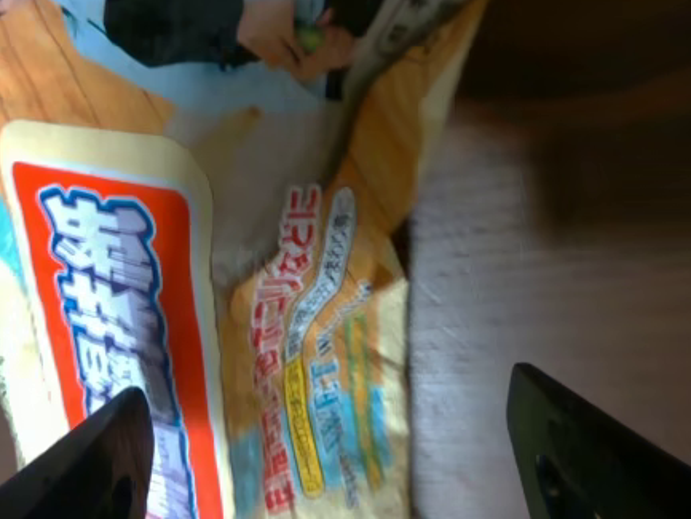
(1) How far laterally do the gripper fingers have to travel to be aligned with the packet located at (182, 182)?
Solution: Estimate: 1.9 cm to the left.
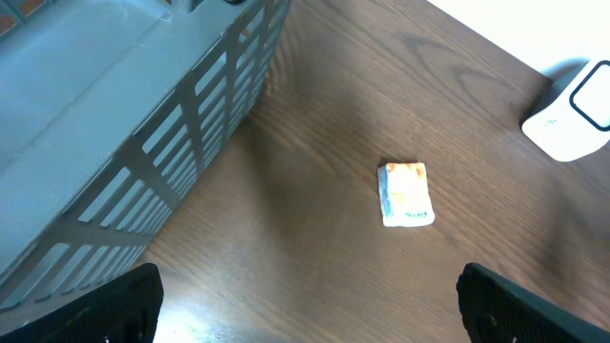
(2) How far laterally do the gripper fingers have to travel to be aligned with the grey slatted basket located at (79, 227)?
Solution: Estimate: 9.5 cm to the left.
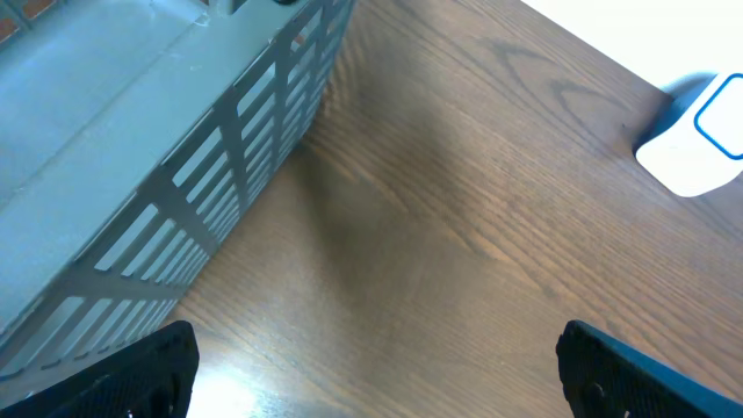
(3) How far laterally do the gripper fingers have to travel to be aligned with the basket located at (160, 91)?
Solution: Estimate: 5.0 cm to the left.
